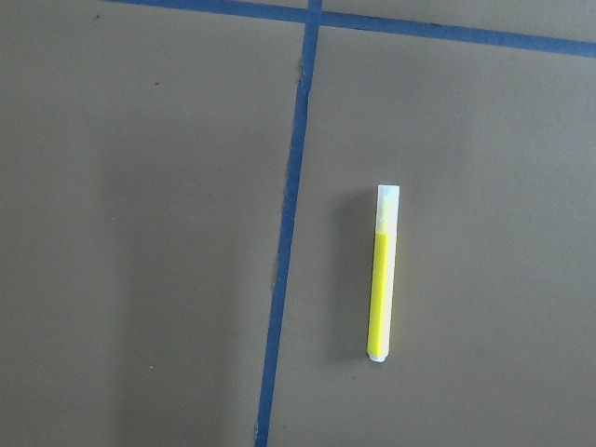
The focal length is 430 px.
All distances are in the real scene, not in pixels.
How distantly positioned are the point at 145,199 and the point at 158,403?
0.16 m

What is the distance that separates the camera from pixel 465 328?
1.081 ft

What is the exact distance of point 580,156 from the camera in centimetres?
31.7

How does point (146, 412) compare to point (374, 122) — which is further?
point (146, 412)

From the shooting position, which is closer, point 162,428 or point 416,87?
point 416,87

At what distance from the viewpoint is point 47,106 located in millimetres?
322

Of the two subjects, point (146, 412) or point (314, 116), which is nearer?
point (314, 116)

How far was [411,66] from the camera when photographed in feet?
1.03

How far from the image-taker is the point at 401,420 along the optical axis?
0.34m

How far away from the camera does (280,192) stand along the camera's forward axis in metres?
0.32

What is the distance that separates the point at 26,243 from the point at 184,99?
16.5 centimetres

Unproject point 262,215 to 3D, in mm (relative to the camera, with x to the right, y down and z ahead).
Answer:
(-28, -5, 326)

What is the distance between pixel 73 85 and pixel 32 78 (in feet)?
0.10

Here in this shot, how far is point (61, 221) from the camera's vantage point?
1.079 ft

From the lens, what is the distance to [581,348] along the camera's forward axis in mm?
329

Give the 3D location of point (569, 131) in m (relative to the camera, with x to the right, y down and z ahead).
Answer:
(0.199, -0.066, 0.316)

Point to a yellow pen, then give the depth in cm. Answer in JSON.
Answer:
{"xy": [383, 280], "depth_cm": 32.0}

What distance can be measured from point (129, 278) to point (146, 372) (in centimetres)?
7.6
